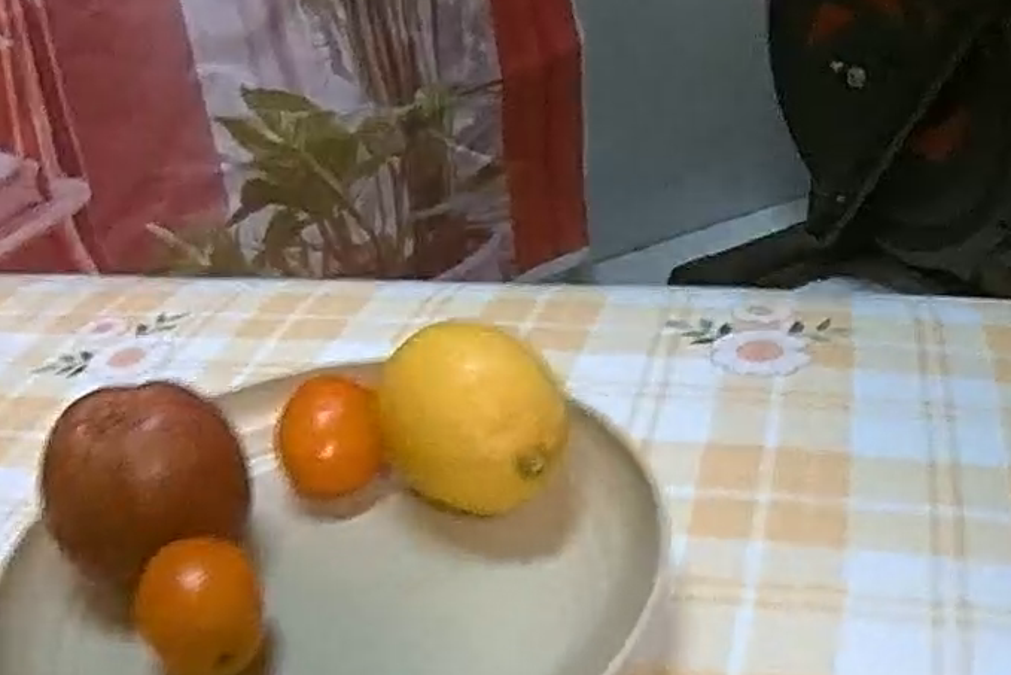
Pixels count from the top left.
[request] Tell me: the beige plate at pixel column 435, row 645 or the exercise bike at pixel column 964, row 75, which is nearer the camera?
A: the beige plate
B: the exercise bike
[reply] A: the beige plate
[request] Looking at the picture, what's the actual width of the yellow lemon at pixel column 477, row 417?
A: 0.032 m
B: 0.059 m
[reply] B: 0.059 m
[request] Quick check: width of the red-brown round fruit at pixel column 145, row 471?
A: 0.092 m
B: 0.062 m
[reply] B: 0.062 m
